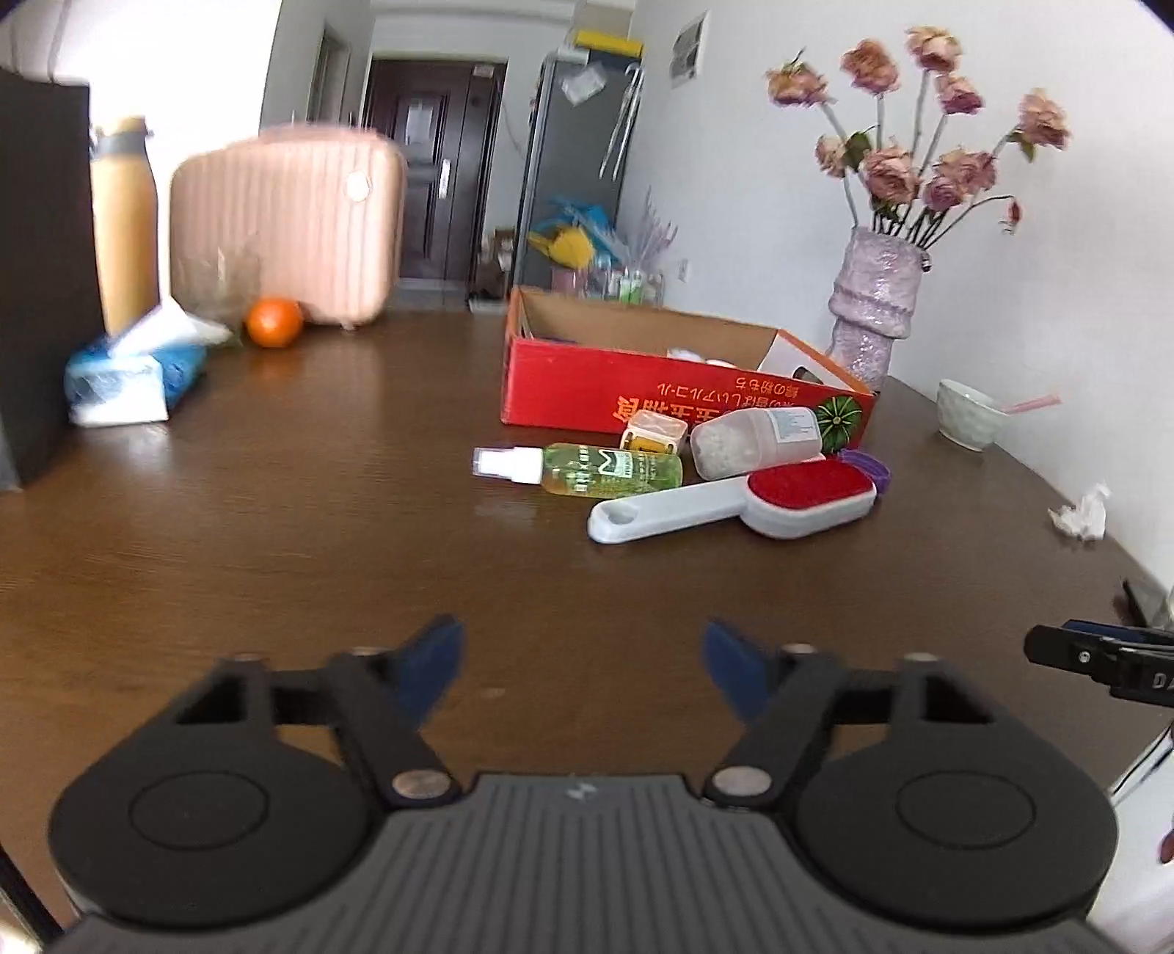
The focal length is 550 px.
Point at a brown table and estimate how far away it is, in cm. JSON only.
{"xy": [330, 529], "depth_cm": 27.8}
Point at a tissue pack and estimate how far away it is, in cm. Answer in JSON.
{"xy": [124, 374], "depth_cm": 31.6}
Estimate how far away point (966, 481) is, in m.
0.502
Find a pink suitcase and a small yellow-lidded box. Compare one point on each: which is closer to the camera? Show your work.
Pink suitcase: at (293, 227), depth ≈ 51.2 cm
Small yellow-lidded box: at (652, 432), depth ≈ 37.6 cm
Comparison: 37.6 < 51.2
Closer to the camera: small yellow-lidded box
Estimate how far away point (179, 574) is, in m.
0.220
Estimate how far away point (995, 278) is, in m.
0.654
